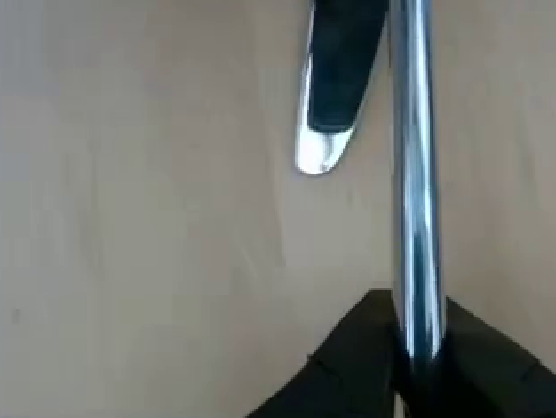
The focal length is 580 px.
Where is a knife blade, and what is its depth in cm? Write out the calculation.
Pixel: (343, 57)
Edges: (309, 31), (378, 40)
Size in the image = √((378 − 309)² + (40 − 31)²) = 70 px
Real size ≈ 1.7 cm
Depth = focal length × real size ÷ size in the image = 580 × 1.7 ÷ 70 = 14.1 cm
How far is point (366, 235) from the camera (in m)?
0.131
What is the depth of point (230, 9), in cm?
14.3
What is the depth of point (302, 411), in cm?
6.2
